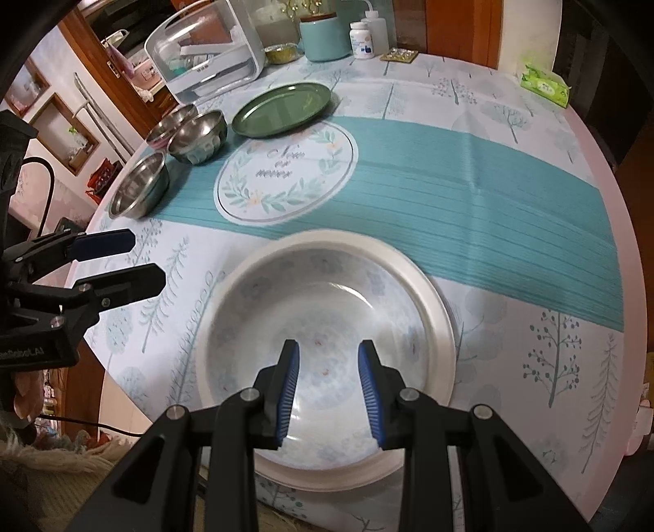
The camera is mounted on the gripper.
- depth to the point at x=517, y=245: 19.9 cm.
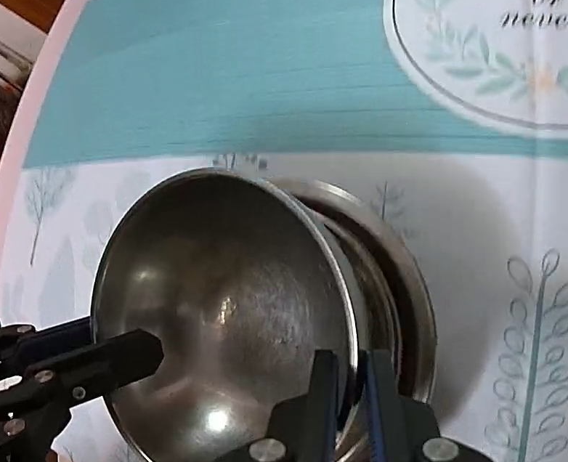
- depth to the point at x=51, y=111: 43.1 cm.
